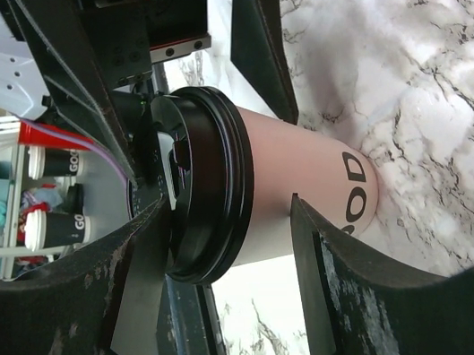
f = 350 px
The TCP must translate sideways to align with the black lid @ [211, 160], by 0.7 cm left.
